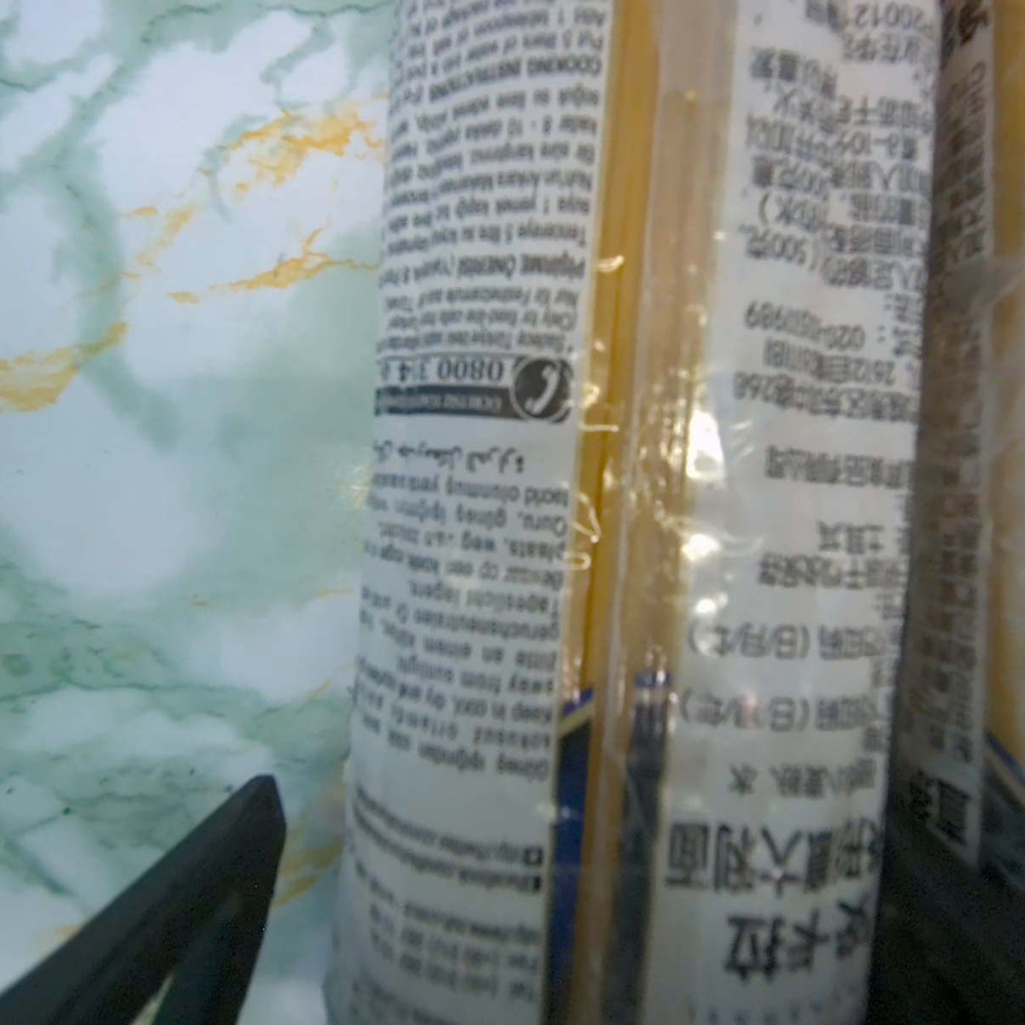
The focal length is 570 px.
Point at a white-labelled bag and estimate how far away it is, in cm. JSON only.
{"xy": [471, 533], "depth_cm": 6.9}
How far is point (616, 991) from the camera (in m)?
0.07
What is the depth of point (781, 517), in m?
0.07
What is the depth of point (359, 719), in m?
0.08
